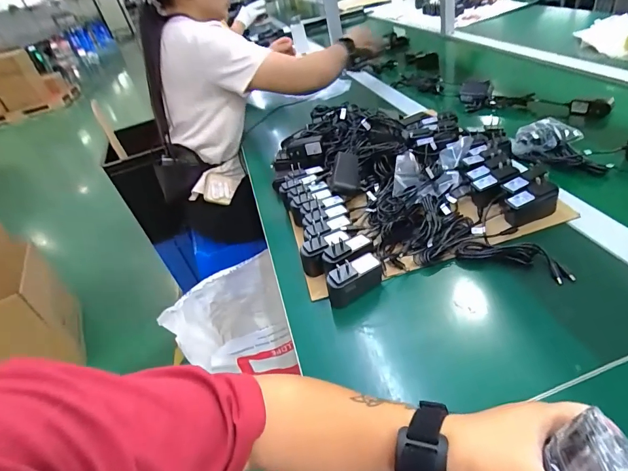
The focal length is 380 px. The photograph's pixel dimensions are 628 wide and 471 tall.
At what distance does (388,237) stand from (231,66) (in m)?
0.60

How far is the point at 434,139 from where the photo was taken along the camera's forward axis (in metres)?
0.68

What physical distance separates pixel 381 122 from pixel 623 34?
2.780ft

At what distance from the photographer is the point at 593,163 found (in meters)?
0.58

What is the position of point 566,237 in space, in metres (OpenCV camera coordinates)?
(0.336, 0.002, 0.482)

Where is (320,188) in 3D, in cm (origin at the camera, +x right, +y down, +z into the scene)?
(1.3, -7.9, 64.2)

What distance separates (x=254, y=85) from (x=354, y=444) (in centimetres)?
83.0

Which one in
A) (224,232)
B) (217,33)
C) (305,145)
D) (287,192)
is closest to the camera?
(287,192)

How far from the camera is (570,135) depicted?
660 mm

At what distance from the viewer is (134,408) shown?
25.7 cm

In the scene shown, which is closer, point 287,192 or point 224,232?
point 287,192

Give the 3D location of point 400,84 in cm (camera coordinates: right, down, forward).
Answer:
(25.6, -44.7, 111.0)

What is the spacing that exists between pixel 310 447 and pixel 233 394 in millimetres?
78

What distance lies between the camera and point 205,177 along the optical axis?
103.0 cm

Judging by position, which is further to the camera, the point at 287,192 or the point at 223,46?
the point at 223,46

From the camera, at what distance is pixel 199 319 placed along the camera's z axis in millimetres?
935

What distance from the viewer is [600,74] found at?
0.92 meters

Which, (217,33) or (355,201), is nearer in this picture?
(355,201)

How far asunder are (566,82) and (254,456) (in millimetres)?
1173

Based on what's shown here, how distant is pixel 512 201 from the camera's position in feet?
1.63

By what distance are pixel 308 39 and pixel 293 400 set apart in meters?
2.02

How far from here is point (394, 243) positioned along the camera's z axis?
0.53 meters

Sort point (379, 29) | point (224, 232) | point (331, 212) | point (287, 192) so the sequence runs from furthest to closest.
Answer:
1. point (379, 29)
2. point (224, 232)
3. point (287, 192)
4. point (331, 212)
